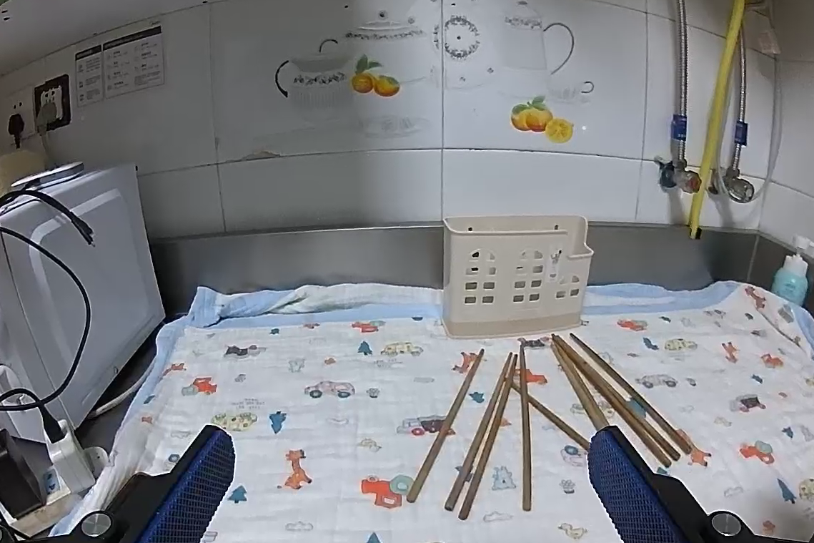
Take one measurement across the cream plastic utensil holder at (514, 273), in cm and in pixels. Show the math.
Physical size ≈ 15.4 cm
Edges: (517, 217), (518, 334)
Apparent size = sqrt((518 - 517)^2 + (334 - 217)^2) = 117 px
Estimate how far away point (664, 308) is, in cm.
62.4
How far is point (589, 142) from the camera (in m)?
0.604
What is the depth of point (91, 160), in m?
0.548
